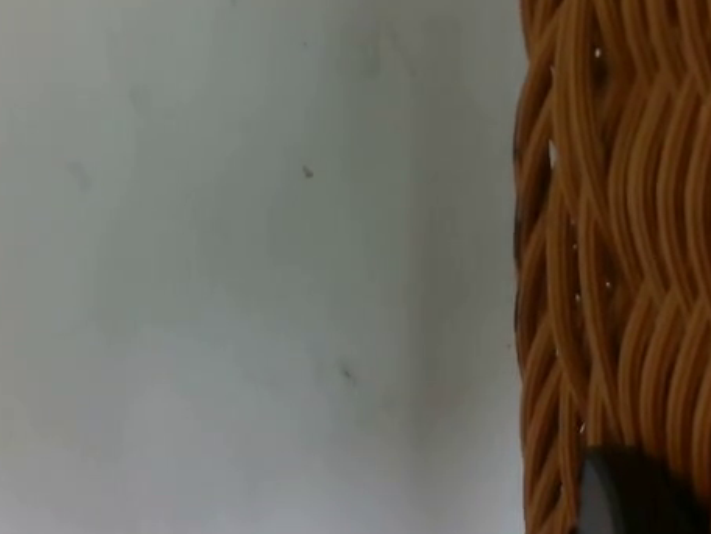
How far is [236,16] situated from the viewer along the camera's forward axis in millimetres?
245

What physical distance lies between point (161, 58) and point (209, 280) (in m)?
0.058

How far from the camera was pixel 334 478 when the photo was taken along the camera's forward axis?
27.2 cm

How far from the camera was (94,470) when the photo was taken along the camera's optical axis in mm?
236

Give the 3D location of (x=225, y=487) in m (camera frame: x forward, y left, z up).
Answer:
(0.255, 0.035, -0.059)

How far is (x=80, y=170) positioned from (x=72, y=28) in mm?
34

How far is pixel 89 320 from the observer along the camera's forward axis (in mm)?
232

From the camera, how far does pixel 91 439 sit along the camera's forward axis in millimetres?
235

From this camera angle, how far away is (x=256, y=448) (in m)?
0.258

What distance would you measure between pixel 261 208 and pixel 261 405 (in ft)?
0.174

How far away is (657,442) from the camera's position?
0.422ft

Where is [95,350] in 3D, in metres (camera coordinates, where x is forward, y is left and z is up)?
(0.234, 0.064, -0.021)

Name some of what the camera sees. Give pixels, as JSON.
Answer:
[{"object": "basket", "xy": [644, 170]}]

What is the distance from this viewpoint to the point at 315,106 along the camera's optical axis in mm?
256

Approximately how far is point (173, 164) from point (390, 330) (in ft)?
0.260
